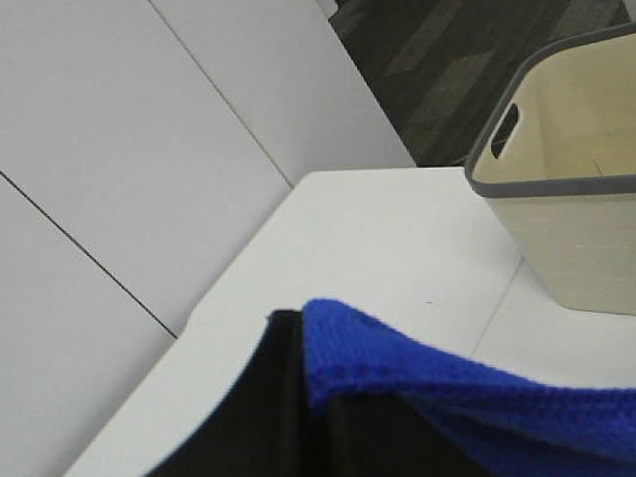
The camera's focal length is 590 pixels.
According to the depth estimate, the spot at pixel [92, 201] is 1.014 metres from the camera.
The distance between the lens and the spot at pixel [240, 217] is 1.219 metres.
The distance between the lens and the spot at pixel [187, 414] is 0.947 metres.
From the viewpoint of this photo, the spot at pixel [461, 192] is 0.953 metres away.
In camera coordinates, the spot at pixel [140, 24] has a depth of 1.052 metres.
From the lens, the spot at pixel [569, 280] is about 0.646 metres away.
